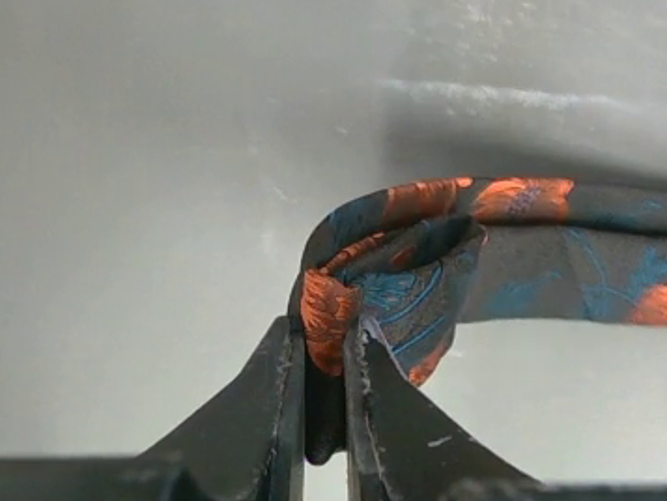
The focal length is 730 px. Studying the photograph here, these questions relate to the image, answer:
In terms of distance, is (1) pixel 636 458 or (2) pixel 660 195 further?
(1) pixel 636 458

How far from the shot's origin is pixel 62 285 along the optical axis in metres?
0.225

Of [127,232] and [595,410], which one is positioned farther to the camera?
[595,410]

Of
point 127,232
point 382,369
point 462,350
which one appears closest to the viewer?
point 382,369

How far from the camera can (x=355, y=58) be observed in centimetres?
20.8

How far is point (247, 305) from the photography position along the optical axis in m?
0.238

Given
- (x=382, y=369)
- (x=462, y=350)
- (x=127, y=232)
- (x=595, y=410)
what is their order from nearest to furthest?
(x=382, y=369)
(x=127, y=232)
(x=462, y=350)
(x=595, y=410)

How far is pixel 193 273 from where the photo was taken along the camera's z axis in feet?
0.754

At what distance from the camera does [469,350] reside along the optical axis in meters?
0.259

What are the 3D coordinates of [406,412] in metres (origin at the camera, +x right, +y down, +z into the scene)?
(0.009, 0.021, 0.094)

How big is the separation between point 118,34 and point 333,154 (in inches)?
2.74

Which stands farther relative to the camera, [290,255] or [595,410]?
[595,410]

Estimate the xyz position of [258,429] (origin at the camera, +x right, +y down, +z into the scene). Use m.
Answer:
(-0.009, 0.021, 0.088)

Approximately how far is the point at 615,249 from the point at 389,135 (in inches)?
3.14

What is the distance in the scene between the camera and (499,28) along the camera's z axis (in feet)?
0.690

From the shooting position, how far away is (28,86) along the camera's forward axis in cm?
19.7

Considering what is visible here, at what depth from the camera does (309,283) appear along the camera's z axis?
134 mm

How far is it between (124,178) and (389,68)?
0.084 metres

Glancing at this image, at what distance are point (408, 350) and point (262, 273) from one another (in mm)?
82

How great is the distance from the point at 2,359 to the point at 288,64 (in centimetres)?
13.1

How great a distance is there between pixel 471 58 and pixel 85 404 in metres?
0.168

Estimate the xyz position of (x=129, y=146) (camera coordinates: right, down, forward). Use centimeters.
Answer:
(-5.9, -3.0, 20.9)

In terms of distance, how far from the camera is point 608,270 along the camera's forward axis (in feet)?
0.759
